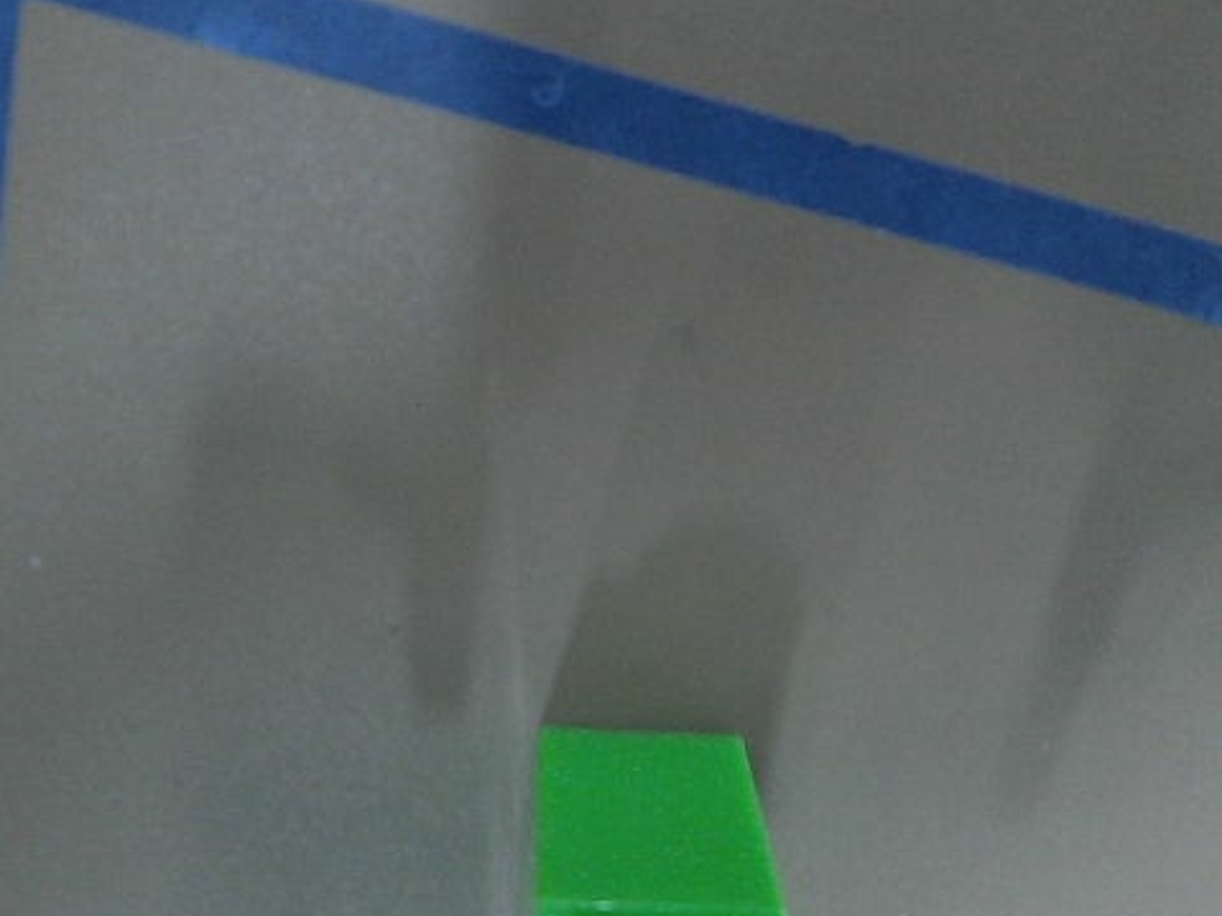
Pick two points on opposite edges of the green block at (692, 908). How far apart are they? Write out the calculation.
Real size: about 3.0 cm
Endpoints: (537, 900), (782, 913)
Size in the image = sqrt((782 - 537)^2 + (913 - 900)^2) = 245 px
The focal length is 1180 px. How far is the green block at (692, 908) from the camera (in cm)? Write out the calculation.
Distance = focal length * real size / size in the image = 1180 * 3.0 / 245 = 14.4 cm
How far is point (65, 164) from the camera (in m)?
0.144
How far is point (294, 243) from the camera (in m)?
0.150
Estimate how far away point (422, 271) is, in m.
0.152
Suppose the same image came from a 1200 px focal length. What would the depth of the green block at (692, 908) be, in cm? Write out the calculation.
Distance = focal length * real size / size in the image = 1200 * 3.0 / 245 = 14.7 cm
